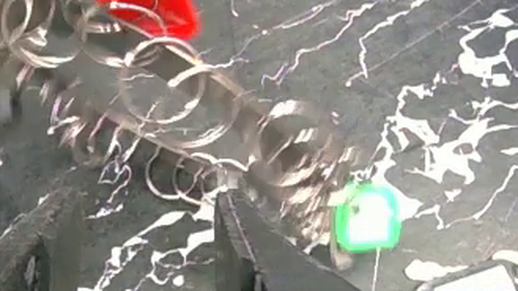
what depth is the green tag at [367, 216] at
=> 28.7 centimetres.
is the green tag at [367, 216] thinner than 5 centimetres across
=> Yes.
